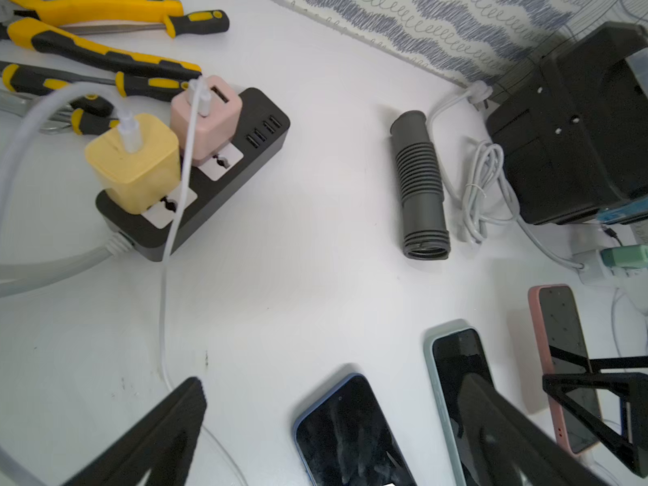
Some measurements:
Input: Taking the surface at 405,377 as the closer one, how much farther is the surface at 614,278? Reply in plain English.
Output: by 6.0 inches
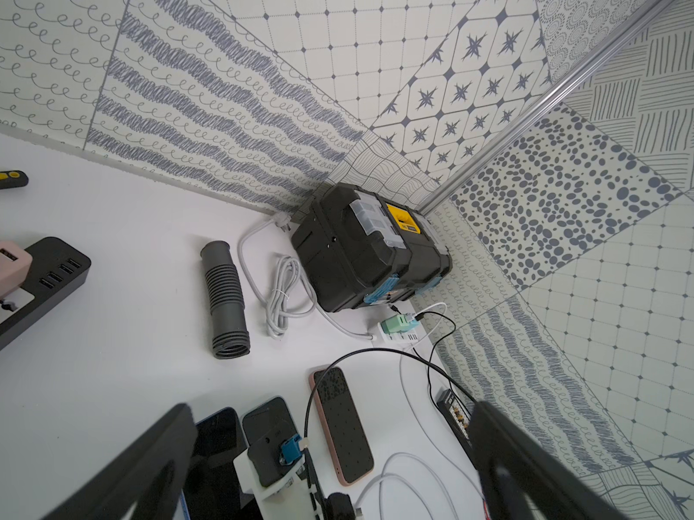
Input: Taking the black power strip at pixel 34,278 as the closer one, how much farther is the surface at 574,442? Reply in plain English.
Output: by 15.0 inches
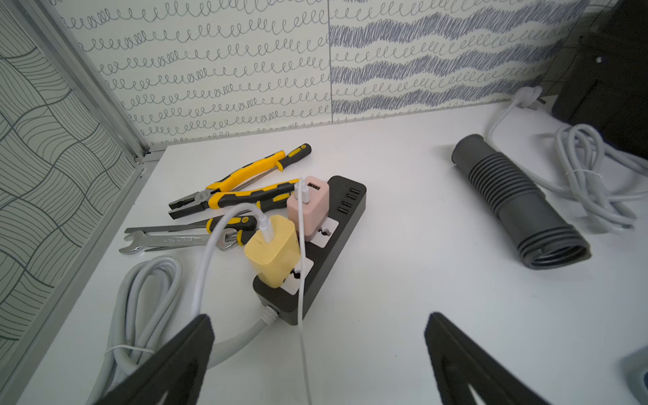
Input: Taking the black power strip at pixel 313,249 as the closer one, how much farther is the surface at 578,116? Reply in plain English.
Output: by 4.8 inches
